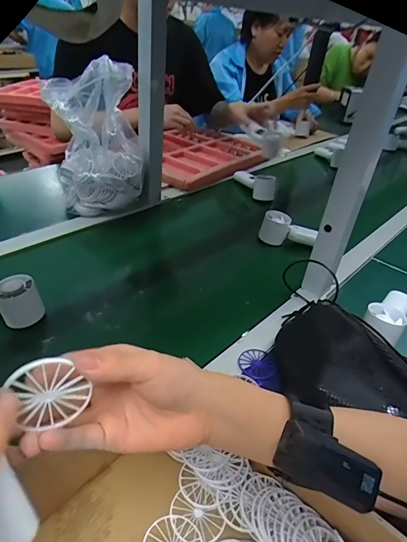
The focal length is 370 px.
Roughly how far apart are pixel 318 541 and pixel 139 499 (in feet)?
0.526

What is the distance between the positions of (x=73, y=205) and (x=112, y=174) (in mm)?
134

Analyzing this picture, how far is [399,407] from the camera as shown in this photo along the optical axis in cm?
39.6

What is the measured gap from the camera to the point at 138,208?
33.37 inches

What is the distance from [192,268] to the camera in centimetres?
110.4

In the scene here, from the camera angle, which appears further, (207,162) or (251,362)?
(207,162)

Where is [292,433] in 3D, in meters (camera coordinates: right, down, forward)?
(0.058, 0.106, 0.241)

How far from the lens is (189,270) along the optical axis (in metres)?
1.111

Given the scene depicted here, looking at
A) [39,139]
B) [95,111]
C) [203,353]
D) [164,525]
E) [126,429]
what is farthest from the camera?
[39,139]

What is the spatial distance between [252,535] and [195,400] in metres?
0.155

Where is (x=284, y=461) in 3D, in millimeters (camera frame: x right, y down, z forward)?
(54, 127, 247)

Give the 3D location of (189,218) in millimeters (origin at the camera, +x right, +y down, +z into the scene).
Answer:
(-41, -152, 1076)

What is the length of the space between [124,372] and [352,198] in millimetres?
496

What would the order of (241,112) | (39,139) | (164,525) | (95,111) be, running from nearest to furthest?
(164,525) → (95,111) → (241,112) → (39,139)

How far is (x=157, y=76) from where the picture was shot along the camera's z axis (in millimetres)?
692

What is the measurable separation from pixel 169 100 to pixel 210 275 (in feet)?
1.851

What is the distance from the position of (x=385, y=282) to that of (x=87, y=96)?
680 mm

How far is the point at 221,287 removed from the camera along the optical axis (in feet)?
3.603

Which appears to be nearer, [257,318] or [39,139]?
[257,318]

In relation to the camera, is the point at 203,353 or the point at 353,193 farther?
the point at 203,353

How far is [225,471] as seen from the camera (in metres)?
0.357

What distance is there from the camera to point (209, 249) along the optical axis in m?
1.101

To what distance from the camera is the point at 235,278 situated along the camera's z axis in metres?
1.068
